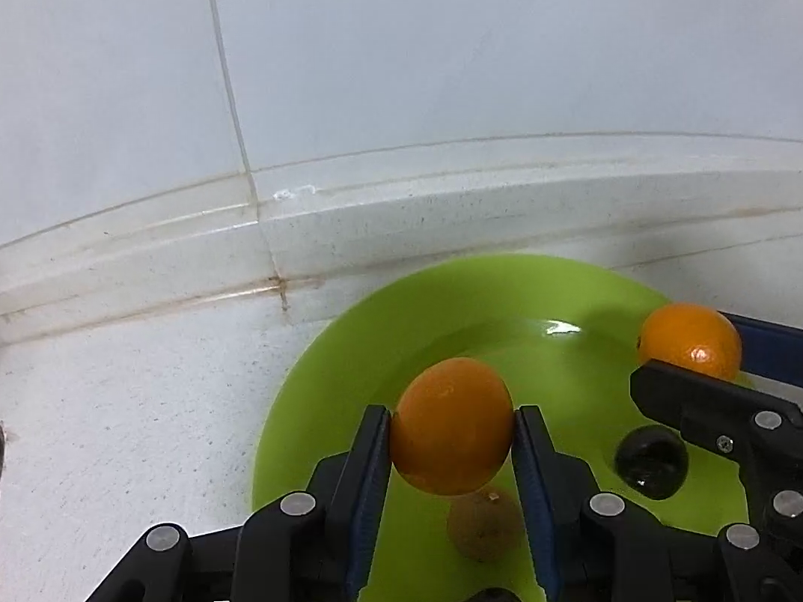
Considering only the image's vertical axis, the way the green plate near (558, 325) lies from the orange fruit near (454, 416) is up.
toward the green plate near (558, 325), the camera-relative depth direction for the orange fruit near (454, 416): farther
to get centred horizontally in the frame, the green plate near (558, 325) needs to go left.
